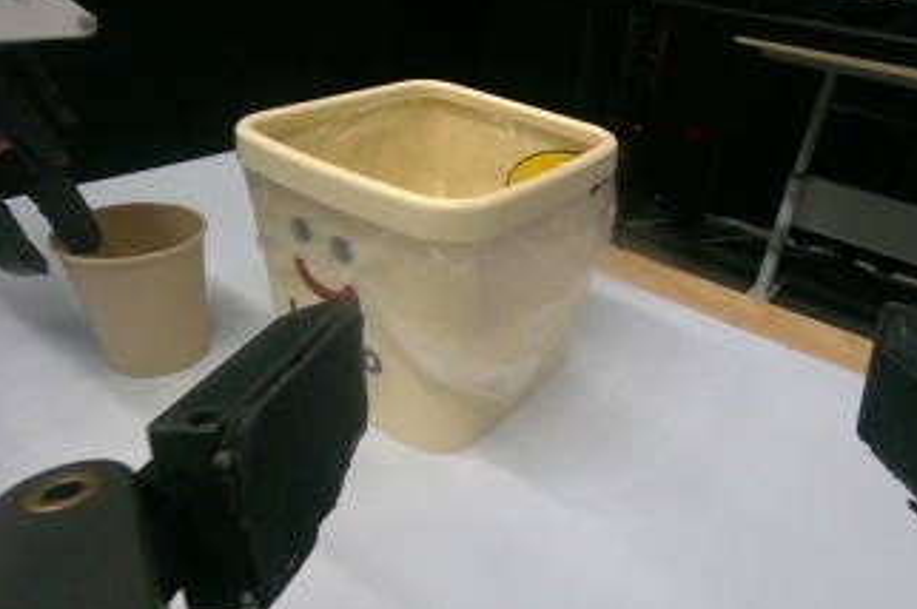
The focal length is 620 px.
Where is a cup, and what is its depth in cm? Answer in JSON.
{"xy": [140, 305], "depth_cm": 32.5}
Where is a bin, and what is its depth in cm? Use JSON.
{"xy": [434, 249], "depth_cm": 25.9}
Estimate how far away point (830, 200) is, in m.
1.71
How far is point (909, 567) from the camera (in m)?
0.30
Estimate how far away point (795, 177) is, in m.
1.63
